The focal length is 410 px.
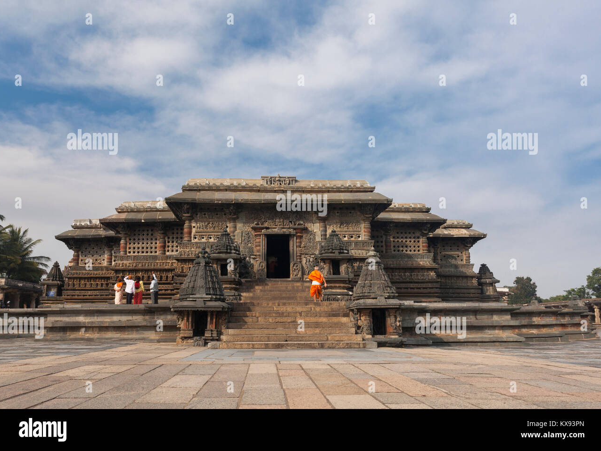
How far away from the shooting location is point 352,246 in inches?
823

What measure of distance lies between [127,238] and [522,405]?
2324cm

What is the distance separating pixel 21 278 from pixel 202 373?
45047 millimetres

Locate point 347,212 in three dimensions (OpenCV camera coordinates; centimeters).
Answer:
(249, -69, 2168)

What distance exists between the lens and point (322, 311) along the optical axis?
562 inches

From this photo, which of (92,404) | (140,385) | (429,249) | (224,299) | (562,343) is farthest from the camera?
(429,249)

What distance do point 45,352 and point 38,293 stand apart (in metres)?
36.5

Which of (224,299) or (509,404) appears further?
(224,299)

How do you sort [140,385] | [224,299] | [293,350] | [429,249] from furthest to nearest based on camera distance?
[429,249], [224,299], [293,350], [140,385]

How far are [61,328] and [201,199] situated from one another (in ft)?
27.8

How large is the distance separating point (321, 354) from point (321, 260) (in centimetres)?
895

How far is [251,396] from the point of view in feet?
14.2

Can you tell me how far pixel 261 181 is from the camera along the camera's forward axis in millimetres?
22866

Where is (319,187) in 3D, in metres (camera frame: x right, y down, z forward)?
(1.04, -2.11, 22.33)

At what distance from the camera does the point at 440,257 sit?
2569cm

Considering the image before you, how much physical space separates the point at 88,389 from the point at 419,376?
4.26 meters

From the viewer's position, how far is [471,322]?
48.4ft

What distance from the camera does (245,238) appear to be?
2087 centimetres

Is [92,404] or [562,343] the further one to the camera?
[562,343]

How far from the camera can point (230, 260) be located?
675 inches

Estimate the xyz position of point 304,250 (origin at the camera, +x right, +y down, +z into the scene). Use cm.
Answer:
(22, 127, 2078)

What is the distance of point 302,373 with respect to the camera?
235 inches
